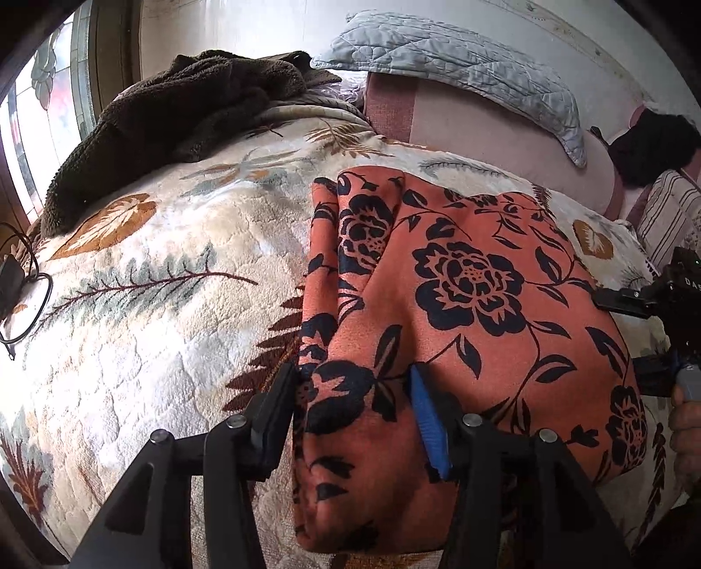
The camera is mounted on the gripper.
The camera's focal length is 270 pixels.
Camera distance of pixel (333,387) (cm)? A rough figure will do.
About 10 cm

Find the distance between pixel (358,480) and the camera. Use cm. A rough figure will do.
About 8 cm

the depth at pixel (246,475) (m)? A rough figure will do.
About 0.06 m

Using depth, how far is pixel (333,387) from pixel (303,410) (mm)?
About 17 mm

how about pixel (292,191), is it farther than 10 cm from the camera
Yep

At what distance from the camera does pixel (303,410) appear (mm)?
About 100 mm

